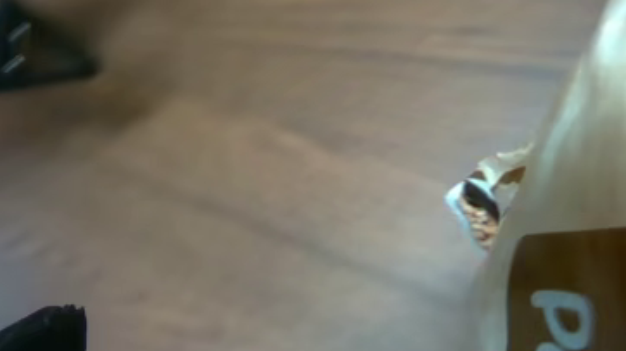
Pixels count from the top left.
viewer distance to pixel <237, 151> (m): 0.47
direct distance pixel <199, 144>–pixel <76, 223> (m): 0.14
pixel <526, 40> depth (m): 0.40
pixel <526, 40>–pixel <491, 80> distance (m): 0.04
